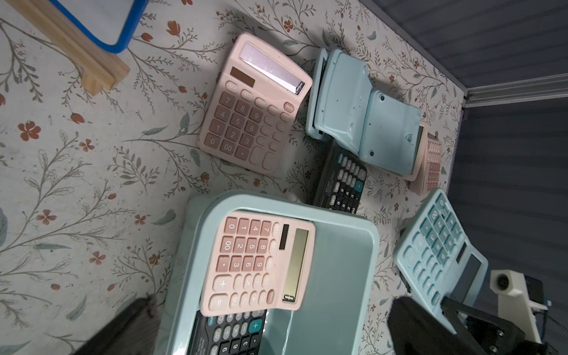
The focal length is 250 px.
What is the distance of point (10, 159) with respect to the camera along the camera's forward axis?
0.213 metres

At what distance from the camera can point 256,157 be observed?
340 millimetres

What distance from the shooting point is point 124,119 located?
26.0cm

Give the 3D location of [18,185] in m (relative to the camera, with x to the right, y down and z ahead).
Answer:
(-0.251, 0.007, 0.218)

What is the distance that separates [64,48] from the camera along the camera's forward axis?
0.550ft

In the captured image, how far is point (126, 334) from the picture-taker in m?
0.076

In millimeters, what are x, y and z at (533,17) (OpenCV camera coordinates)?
(435, -264, 452)

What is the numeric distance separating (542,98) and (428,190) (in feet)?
1.184

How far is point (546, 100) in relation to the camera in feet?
2.062

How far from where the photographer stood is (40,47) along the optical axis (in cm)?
21.6

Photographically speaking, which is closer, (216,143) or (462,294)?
(216,143)

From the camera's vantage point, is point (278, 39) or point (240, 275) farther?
point (278, 39)

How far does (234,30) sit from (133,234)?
27.0 centimetres

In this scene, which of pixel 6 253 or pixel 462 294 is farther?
pixel 462 294

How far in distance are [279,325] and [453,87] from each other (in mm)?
661

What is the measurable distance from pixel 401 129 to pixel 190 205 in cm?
37.2

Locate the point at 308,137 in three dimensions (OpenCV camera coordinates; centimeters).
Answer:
(3.9, -6.2, 40.5)

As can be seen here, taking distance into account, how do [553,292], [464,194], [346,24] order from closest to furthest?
1. [346,24]
2. [553,292]
3. [464,194]

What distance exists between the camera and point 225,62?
0.972 feet

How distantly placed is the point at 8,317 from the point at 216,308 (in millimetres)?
197

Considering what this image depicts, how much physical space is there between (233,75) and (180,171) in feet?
0.423

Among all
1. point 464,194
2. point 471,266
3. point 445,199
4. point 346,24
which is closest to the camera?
point 445,199

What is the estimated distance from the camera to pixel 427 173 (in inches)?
22.31
